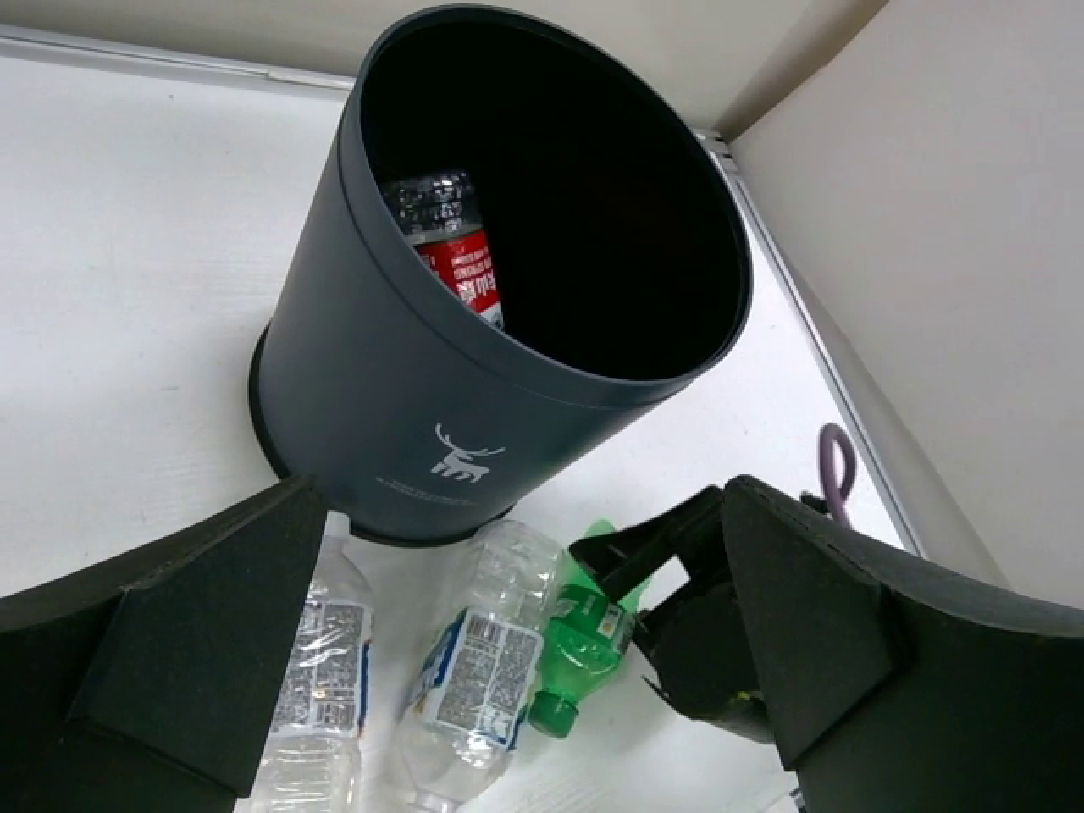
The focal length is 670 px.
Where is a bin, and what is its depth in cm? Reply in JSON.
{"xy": [427, 415], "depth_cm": 31.3}
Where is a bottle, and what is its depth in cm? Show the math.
Pixel: (453, 744)
Endpoints: (429, 654), (530, 688)
Size in the image = √((530 - 429)² + (688 - 654)²) = 107 px
Real size ≈ 6.6 cm
Distance from the camera = focal length × real size / size in the image = 670 × 6.6 / 107 = 41.3 cm
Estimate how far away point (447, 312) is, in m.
0.26
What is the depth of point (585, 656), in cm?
45.1
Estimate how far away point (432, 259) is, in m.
0.40
